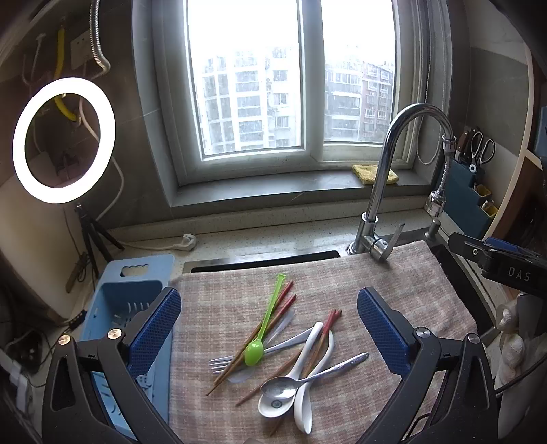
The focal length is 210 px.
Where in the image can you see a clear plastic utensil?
[284,324]

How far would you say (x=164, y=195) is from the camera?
0.46 meters

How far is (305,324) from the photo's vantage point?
30.6 cm

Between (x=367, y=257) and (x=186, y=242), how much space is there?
0.41 metres

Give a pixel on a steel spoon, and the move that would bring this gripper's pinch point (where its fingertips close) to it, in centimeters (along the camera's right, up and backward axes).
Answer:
(308, 379), offset (5.3, -17.3, -9.8)

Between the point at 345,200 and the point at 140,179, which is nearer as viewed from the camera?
the point at 140,179

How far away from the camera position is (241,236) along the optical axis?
20.60 inches

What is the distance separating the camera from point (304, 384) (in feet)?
0.73

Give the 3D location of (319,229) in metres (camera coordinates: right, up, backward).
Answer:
(0.128, -0.004, -0.531)

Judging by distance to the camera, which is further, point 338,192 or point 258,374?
point 338,192

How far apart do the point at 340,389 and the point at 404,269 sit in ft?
0.88

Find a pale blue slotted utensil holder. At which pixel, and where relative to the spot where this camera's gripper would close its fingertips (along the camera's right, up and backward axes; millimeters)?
(132,301), offset (-278, -115, -212)

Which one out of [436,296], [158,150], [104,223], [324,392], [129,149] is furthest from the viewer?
[104,223]

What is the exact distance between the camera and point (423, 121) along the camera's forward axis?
0.49m

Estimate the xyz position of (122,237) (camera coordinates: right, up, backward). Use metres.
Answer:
(-0.427, -0.030, -0.502)

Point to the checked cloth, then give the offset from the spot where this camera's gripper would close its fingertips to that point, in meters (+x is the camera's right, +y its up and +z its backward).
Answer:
(393, 283), offset (0.235, -0.073, -0.208)

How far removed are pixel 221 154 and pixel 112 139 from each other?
0.31 m

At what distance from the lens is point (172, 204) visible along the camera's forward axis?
0.49 metres

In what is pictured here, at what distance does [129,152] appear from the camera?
375 mm

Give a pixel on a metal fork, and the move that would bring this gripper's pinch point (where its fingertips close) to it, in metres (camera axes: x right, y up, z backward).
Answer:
[278, 346], offset (0.014, -0.143, -0.146)

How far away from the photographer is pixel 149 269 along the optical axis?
338mm

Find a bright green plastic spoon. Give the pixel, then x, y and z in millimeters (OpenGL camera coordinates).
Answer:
[265,324], at (-6, -149, -298)

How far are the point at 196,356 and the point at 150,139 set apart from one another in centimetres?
42.9
